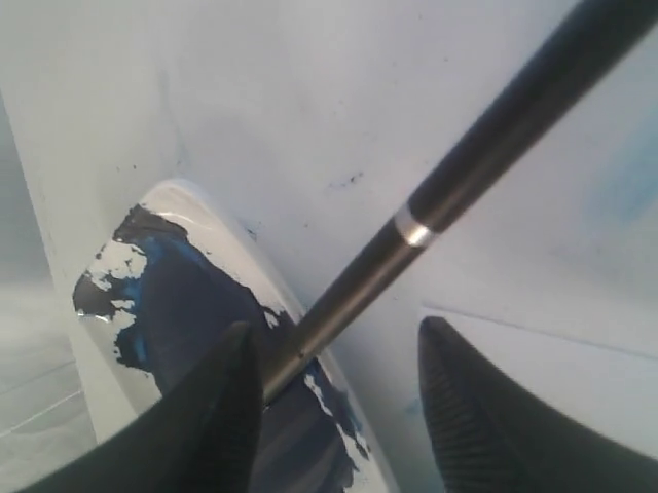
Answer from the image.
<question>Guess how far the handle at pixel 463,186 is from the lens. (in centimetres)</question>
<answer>roughly 9 centimetres</answer>
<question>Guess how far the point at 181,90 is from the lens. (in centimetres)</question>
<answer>roughly 22 centimetres</answer>
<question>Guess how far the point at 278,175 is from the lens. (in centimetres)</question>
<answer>roughly 19 centimetres</answer>
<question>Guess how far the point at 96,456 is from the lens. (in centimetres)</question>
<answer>roughly 7 centimetres</answer>
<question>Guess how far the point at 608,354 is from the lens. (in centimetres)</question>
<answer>roughly 12 centimetres</answer>
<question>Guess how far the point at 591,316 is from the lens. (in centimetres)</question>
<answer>roughly 12 centimetres</answer>
